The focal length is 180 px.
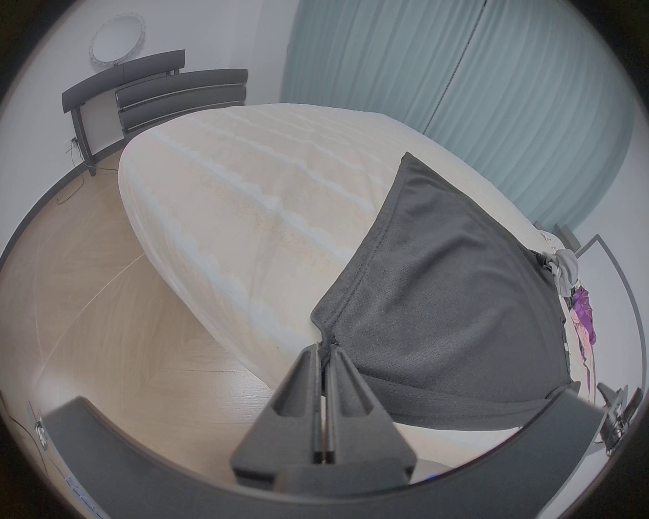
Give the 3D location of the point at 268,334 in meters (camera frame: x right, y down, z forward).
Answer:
(-0.037, 0.050, 0.108)

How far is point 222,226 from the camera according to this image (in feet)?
0.426

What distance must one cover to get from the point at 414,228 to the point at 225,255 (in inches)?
7.62

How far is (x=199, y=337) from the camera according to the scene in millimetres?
411

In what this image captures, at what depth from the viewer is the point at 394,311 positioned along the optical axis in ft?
0.409

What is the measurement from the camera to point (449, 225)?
210 mm

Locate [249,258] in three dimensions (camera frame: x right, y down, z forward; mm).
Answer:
(-54, -1, 122)

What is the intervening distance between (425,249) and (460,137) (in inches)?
61.55

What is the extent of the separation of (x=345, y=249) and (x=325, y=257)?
20 millimetres

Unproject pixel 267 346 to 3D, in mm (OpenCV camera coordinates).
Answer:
(-38, 59, 110)

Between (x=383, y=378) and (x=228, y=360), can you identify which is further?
(x=228, y=360)

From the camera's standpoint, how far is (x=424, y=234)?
18.4cm

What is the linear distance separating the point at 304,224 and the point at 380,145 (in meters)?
0.351

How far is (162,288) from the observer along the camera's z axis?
44.6cm

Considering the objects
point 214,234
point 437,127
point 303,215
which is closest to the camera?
point 214,234

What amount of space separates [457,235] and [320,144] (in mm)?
251

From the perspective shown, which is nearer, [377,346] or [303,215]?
[377,346]

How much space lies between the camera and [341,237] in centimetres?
15.2

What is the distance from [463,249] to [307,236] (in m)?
0.202

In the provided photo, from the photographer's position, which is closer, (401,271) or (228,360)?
(401,271)

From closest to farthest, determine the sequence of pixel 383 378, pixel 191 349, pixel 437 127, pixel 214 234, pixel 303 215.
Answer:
pixel 383 378, pixel 214 234, pixel 303 215, pixel 191 349, pixel 437 127

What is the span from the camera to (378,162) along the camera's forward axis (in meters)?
0.278

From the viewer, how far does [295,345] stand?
0.343 feet
